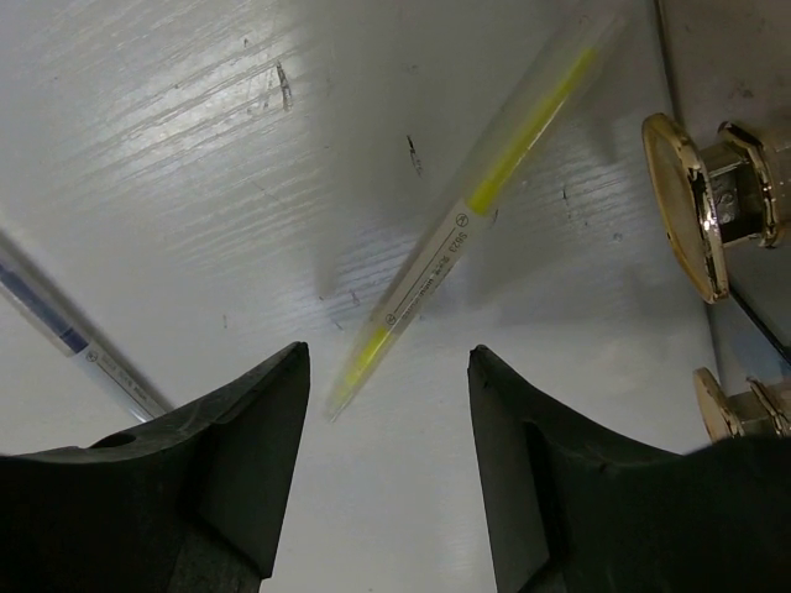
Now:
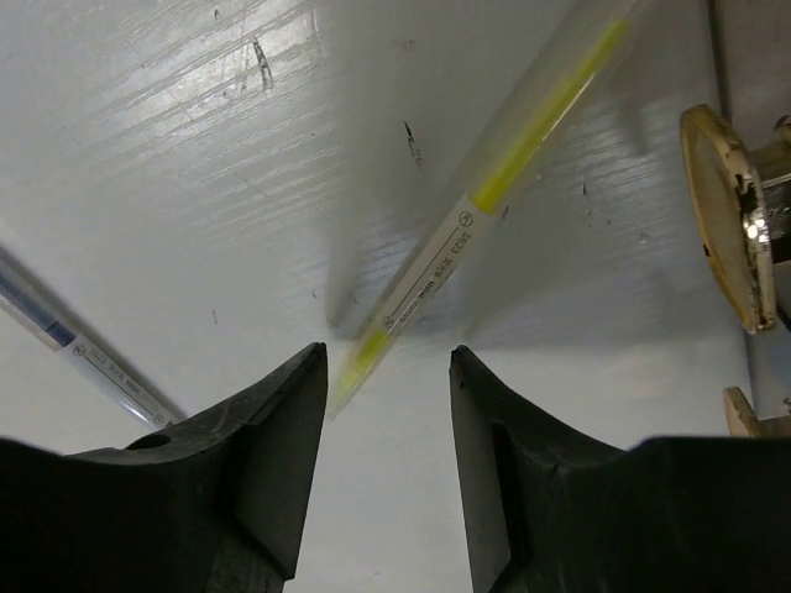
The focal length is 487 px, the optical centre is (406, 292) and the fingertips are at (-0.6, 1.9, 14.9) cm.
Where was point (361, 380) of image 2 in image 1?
[363, 379]
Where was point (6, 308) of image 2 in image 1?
[25, 314]
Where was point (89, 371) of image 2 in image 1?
[100, 377]
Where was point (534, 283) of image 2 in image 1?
[523, 280]
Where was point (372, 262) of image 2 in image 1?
[375, 265]
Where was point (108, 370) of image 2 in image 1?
[118, 376]
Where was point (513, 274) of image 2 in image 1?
[504, 272]
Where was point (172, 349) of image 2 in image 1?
[181, 354]
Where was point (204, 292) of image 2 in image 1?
[216, 296]
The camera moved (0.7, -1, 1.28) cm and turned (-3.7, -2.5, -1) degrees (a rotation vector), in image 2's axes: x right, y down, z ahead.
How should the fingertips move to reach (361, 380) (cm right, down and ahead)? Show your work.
Same point in image 1: (363, 379)
Lens distortion: small
Without the rotation = (363, 379) rotated by (3.7, 2.5, 1) degrees = (383, 346)
Shift in y = 346 - 380 = -34 px
Pixels from centre = 346 - 292 = 54 px
Depth = (focal length × move down - pixels from centre × move ahead) / shift = (487 × (-1) - 54 × 1.28) / (-34) = (-487 - 69.12) / (-34) = -556.12 / (-34) = 16.4 cm
Right of the camera = (x - centre x) × depth / focal length = (361 - 406) × 16.4 / 487 = -1.5 cm
Down from the camera = (y - centre y) × depth / focal length = (380 - 292) × 16.4 / 487 = 3.0 cm
Offset = (right, down, depth) - fingertips = (-1.5, 3.0, 16.4) - (-0.6, 1.9, 14.9) = (-0.9, 1.1, 1.5) cm
Is that point where the fingertips would close? maybe
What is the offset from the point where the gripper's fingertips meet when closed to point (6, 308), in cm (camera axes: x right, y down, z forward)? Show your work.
Same point in image 1: (25, 314)
Lens distortion: small
Without the rotation = (25, 314) rotated by (3.7, 2.5, 1) degrees = (58, 276)
Shift in x = 58 - 6 = 52 px
Pixels from centre = 58 - 406 = -348 px
Depth = (focal length × move right - pixels from centre × move ahead) / shift = (487 × 0.7 - (-348) × 1.28) / 52 = (340.9 - (-445.44)) / 52 = 786.34 / 52 = 15.1 cm
Right of the camera ≈ -12.6 cm
Down from the camera ≈ 0.5 cm
Offset = (right, down, depth) - fingertips = (-12.6, 0.5, 15.1) - (-0.6, 1.9, 14.9) = (-12.0, -1.4, 0.2) cm
Is that point where the fingertips would close? no
